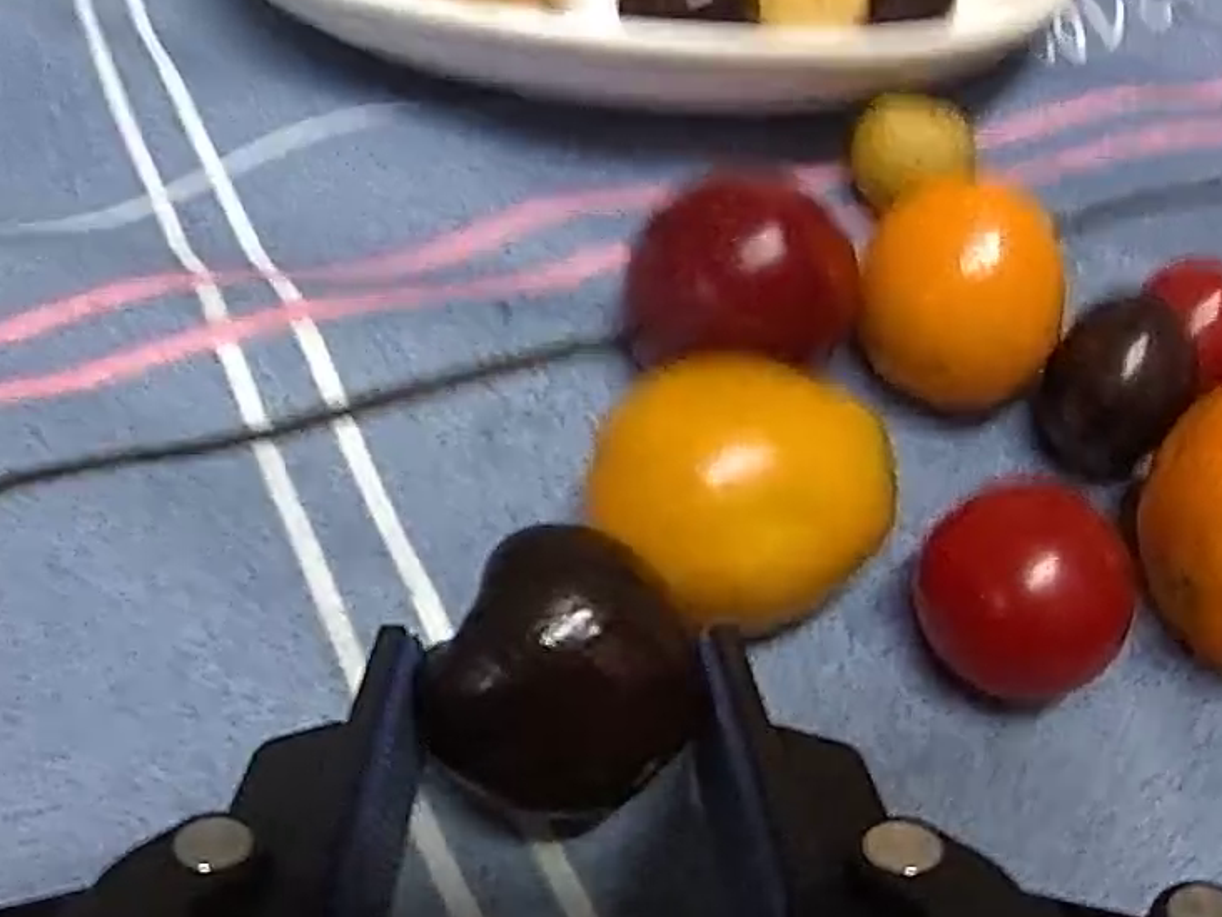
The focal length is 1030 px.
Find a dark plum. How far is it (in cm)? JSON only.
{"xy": [563, 694], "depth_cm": 10.5}
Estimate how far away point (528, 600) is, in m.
0.11
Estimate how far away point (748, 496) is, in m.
0.12
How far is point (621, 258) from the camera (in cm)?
19.0
